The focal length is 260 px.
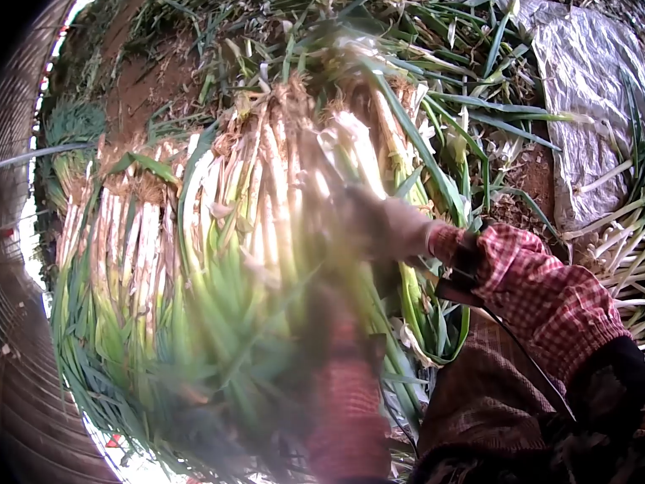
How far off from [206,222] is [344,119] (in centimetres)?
33.9

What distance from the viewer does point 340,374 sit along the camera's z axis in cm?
32.0

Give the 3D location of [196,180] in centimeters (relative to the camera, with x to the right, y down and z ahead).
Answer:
(-27.6, -13.4, 50.4)

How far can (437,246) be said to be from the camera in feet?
0.978

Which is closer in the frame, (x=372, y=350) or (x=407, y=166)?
(x=372, y=350)

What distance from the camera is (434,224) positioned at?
31.2 cm

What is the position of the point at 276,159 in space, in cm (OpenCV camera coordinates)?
(-9.1, -16.0, 48.4)

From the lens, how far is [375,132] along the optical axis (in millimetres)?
542

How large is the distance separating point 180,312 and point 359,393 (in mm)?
409

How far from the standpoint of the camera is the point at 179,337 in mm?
485

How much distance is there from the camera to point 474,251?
259 mm

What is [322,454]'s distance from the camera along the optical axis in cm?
26.7

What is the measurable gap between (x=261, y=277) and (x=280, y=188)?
0.173 m

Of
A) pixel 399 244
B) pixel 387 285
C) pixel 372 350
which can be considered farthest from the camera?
pixel 387 285

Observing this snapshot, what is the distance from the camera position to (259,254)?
0.488 m

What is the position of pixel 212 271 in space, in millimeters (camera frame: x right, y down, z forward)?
(-225, 57, 493)

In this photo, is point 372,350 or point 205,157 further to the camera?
point 205,157

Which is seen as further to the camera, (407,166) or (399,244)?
(407,166)

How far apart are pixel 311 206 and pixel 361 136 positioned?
0.168 meters

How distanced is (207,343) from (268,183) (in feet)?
1.126

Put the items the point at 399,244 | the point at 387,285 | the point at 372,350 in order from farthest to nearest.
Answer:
1. the point at 387,285
2. the point at 372,350
3. the point at 399,244

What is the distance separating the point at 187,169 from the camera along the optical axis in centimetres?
50.0

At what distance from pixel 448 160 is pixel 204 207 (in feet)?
2.443
